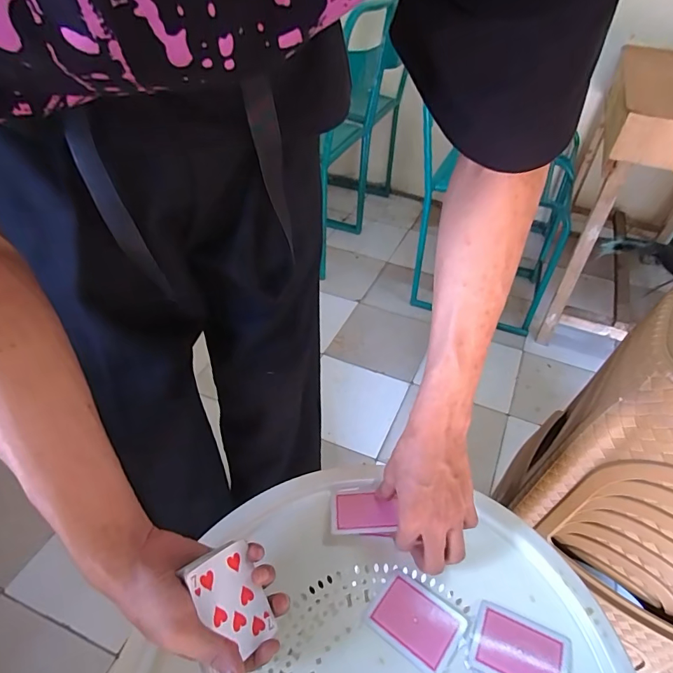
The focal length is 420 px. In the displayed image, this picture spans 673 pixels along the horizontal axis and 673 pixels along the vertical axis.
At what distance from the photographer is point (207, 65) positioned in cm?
22.2

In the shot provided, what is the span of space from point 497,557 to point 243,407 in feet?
1.325

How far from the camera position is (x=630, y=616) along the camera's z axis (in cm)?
48.2

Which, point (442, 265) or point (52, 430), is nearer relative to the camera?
point (52, 430)

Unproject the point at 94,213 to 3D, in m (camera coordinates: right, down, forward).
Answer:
(-0.214, -0.105, 0.414)

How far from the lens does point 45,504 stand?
301 mm

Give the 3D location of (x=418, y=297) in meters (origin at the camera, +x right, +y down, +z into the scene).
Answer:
(0.311, -0.132, 1.569)

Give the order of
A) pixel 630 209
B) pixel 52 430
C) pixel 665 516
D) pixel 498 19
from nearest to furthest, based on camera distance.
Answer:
1. pixel 498 19
2. pixel 52 430
3. pixel 665 516
4. pixel 630 209

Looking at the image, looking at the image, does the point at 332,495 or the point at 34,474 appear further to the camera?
the point at 332,495

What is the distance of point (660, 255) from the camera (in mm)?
519

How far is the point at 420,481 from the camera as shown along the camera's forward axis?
37.1cm

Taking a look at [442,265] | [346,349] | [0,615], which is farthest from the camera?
[346,349]

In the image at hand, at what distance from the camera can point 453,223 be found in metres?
0.360

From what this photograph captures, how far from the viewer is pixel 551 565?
1.293 feet

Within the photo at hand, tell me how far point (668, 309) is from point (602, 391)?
11.1 cm

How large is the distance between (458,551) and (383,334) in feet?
3.609

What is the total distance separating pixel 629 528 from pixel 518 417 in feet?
2.451

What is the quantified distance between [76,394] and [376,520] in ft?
1.026

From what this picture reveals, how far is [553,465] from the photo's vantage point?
1.645 feet

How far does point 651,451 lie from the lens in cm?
40.3

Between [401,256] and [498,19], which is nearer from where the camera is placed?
[498,19]

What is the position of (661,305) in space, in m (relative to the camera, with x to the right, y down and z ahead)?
(0.372, -0.033, 0.464)

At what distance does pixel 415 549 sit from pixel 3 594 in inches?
35.80
